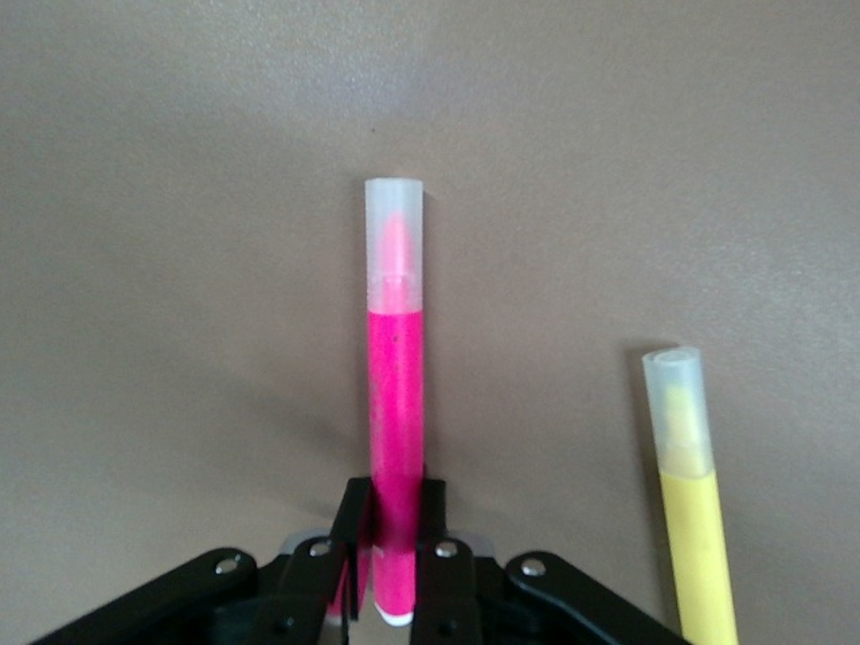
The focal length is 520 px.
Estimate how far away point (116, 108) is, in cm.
14.5
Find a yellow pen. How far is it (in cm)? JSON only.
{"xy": [692, 512], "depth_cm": 15.1}
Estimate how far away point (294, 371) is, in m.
0.157
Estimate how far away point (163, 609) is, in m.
0.097
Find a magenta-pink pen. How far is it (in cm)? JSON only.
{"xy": [394, 389], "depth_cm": 14.3}
